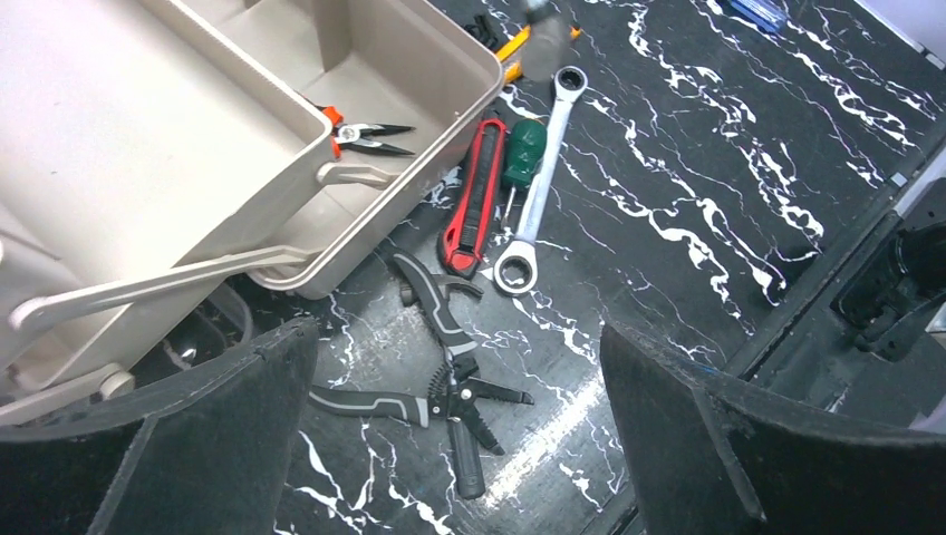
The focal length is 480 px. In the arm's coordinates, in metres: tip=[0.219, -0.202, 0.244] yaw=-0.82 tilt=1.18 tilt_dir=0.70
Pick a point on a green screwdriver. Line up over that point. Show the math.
Green screwdriver: pixel (522, 151)
Spot straight below the gripper: (425, 385)
Gap right in the picture ~ 0.076 m
Gap up in the picture ~ 0.189 m
Picture right, in the arm's axes = (cos(yaw), sin(yaw)) = (cos(-0.82), sin(-0.82)) = (0.682, -0.731)
Picture up, in the arm's axes = (-sin(yaw), cos(yaw)) = (0.731, 0.682)
Move = gap right * picture right + gap up * picture up = 0.076 * (0.682, -0.731) + 0.189 * (0.731, 0.682) = (0.190, 0.073) m
Goal = tip + move = (0.219, -0.202) + (0.190, 0.073) = (0.409, -0.129) m
Length of the move = sqrt(0.190**2 + 0.073**2) = 0.204 m
Already lined up (within 0.02 m)? 0.204 >= 0.02, so no
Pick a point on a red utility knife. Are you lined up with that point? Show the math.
Red utility knife: pixel (469, 201)
Spot straight below the gripper: (425, 385)
Gap right in the picture ~ 0.032 m
Gap up in the picture ~ 0.148 m
Picture right, in the arm's axes = (cos(yaw), sin(yaw)) = (cos(-0.82), sin(-0.82)) = (0.682, -0.731)
Picture up, in the arm's axes = (-sin(yaw), cos(yaw)) = (0.731, 0.682)
Move = gap right * picture right + gap up * picture up = 0.032 * (0.682, -0.731) + 0.148 * (0.731, 0.682) = (0.130, 0.078) m
Goal = tip + move = (0.219, -0.202) + (0.130, 0.078) = (0.349, -0.124) m
Length of the move = sqrt(0.130**2 + 0.078**2) = 0.152 m
Lined up (within 0.02 m)? 0.152 >= 0.02, so no
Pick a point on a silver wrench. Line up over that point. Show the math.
Silver wrench: pixel (537, 190)
Spot straight below the gripper: (425, 385)
Gap right in the picture ~ 0.093 m
Gap up in the picture ~ 0.165 m
Picture right, in the arm's axes = (cos(yaw), sin(yaw)) = (cos(-0.82), sin(-0.82)) = (0.682, -0.731)
Picture up, in the arm's axes = (-sin(yaw), cos(yaw)) = (0.731, 0.682)
Move = gap right * picture right + gap up * picture up = 0.093 * (0.682, -0.731) + 0.165 * (0.731, 0.682) = (0.184, 0.045) m
Goal = tip + move = (0.219, -0.202) + (0.184, 0.045) = (0.403, -0.157) m
Length of the move = sqrt(0.184**2 + 0.045**2) = 0.189 m
Already lined up (within 0.02 m)? 0.189 >= 0.02, so no
